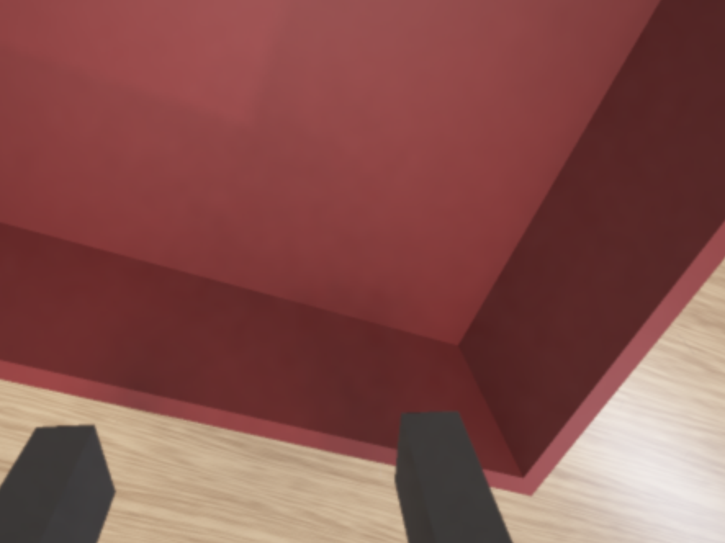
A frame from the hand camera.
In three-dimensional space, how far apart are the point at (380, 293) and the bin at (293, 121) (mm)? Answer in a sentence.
The point at (380, 293) and the bin at (293, 121) are 85 millimetres apart.
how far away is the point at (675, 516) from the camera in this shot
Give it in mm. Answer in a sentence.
From the look of it, the point at (675, 516) is 323 millimetres from the camera.
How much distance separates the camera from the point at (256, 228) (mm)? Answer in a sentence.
Looking through the camera, the point at (256, 228) is about 188 millimetres away.
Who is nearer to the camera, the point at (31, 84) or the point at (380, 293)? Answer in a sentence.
Comparing the point at (31, 84) and the point at (380, 293), the smaller distance from the camera belongs to the point at (31, 84).
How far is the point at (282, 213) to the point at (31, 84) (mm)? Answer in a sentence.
The point at (282, 213) and the point at (31, 84) are 103 millimetres apart.
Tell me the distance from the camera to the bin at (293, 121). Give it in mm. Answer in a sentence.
From where the picture was taken, the bin at (293, 121) is about 169 millimetres away.
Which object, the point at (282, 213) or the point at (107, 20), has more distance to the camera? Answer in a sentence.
Between the point at (282, 213) and the point at (107, 20), the greater distance from the camera belongs to the point at (282, 213).
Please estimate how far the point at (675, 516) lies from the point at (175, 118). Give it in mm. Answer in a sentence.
The distance from the point at (675, 516) to the point at (175, 118) is 369 millimetres.
